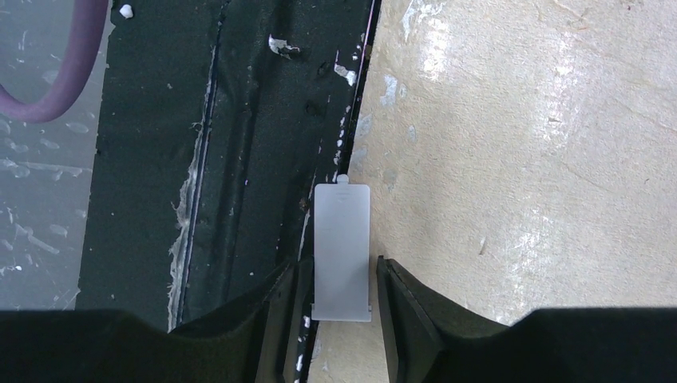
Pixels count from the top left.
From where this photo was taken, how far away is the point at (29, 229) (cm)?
15.9 centimetres
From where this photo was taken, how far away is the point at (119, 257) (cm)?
15.6 centimetres
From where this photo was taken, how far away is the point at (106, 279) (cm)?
15.7 centimetres
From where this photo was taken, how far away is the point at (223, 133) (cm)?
15.0 centimetres
